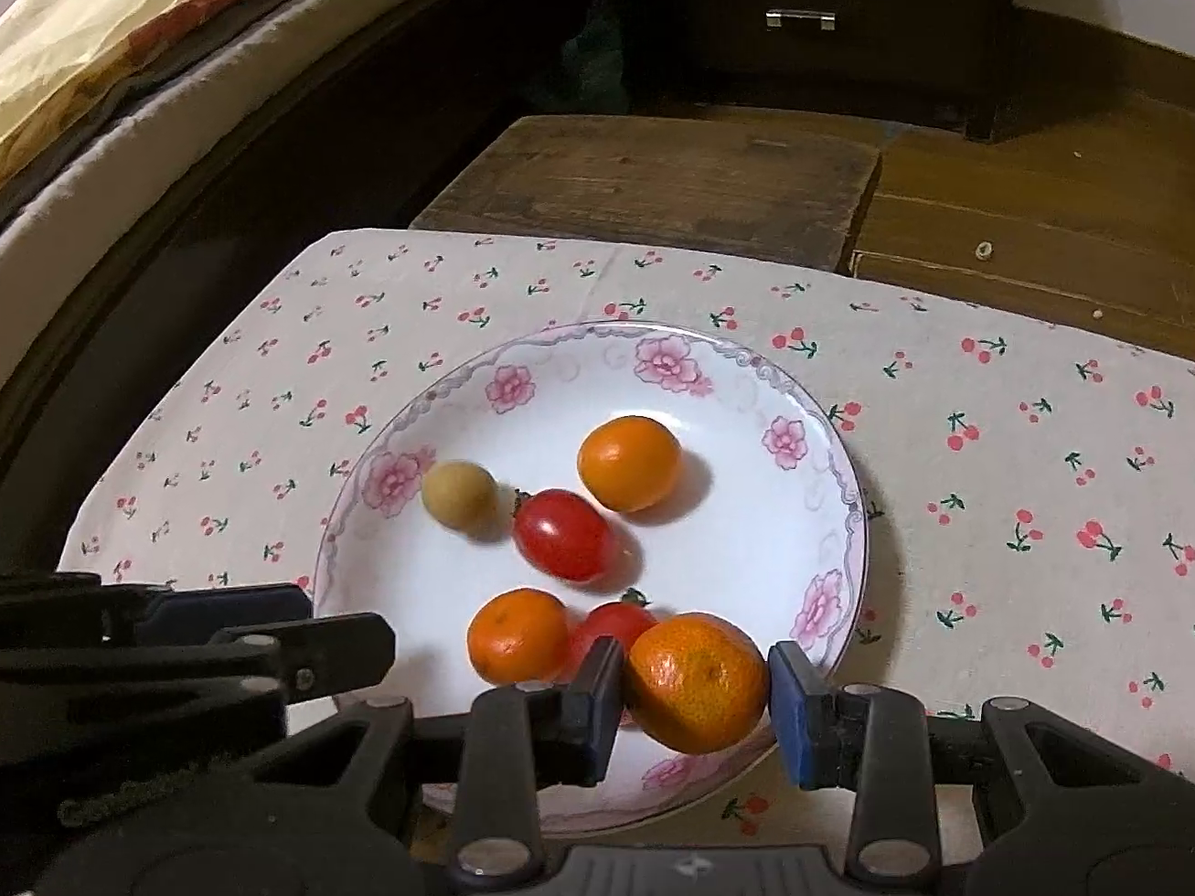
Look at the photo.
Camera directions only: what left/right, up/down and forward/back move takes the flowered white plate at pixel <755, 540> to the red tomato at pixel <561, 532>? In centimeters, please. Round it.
6 left, then 0 up, then 1 back

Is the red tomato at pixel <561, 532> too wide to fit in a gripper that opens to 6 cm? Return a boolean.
False

